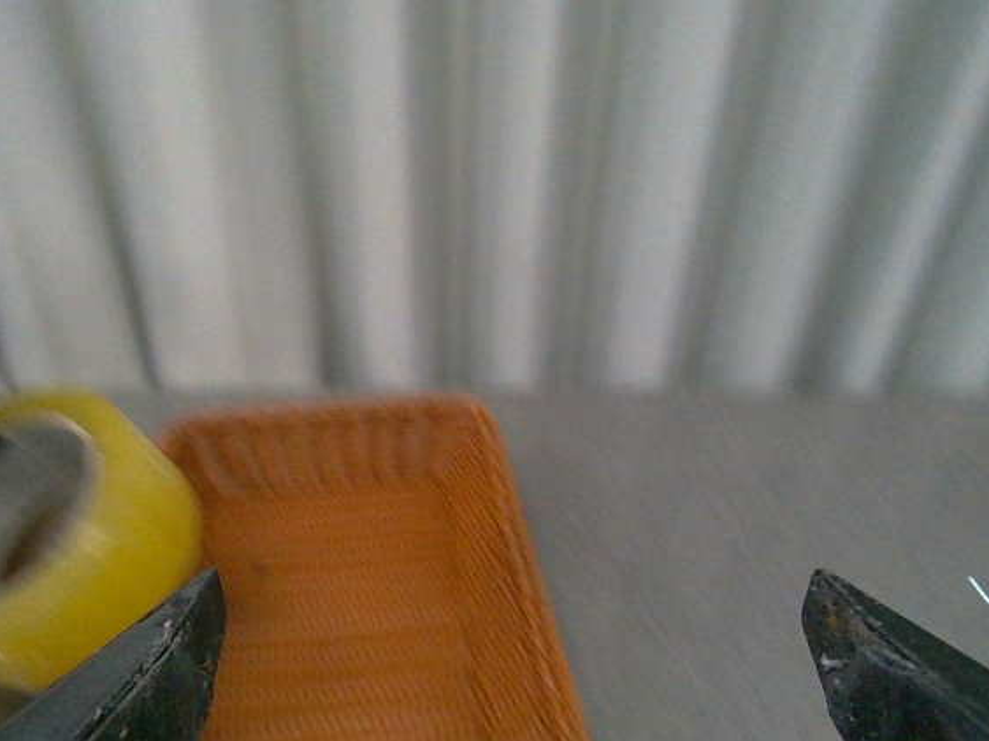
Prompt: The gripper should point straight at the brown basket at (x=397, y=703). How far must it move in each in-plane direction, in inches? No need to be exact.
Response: left by 1 inch, then down by 10 inches

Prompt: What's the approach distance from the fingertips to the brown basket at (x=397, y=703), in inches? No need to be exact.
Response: 7 inches

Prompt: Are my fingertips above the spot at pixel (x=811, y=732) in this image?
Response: yes

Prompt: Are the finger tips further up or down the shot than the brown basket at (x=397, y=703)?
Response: up

